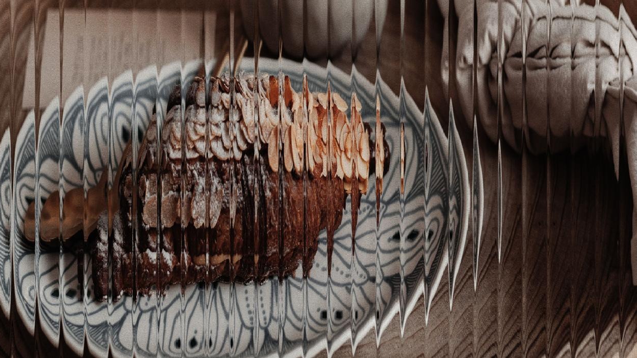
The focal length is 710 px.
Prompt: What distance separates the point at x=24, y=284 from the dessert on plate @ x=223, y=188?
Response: Around 9.6 centimetres

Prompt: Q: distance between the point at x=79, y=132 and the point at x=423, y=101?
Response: Around 14.3 centimetres

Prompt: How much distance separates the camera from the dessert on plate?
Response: Around 28.4 centimetres

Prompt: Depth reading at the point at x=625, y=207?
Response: Around 28.4 centimetres

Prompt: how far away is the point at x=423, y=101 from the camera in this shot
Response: Around 28.8 centimetres

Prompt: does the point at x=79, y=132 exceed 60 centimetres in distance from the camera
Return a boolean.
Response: False

